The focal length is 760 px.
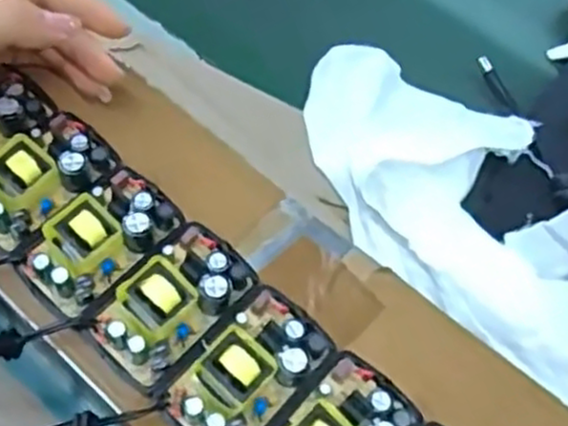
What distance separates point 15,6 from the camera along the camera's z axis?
0.293 m

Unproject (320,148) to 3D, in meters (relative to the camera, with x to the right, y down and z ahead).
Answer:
(0.019, -0.035, 0.410)

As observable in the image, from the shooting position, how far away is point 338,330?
12.97 inches

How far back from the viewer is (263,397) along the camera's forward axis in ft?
0.993

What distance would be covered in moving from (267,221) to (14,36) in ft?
0.448

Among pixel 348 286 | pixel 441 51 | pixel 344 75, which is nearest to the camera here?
pixel 348 286

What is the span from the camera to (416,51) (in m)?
0.504

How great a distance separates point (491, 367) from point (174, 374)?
130mm

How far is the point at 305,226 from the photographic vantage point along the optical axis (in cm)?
35.3

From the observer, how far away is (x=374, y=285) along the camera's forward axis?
338 mm

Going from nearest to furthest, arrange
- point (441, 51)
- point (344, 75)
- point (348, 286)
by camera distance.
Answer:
point (348, 286), point (344, 75), point (441, 51)

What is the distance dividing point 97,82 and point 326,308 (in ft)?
0.480

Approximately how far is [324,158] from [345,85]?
0.045 m

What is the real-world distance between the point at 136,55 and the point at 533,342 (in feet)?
0.860

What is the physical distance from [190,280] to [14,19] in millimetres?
127

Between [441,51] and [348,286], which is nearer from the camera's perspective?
[348,286]

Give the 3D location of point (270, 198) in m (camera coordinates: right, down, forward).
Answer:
(-0.007, -0.007, 0.356)

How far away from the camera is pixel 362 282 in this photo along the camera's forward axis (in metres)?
0.339

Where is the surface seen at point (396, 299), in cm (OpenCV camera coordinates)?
(4.8, 3.7, 33.7)

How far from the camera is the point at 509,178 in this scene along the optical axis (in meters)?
0.423

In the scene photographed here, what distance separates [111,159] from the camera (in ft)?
1.120
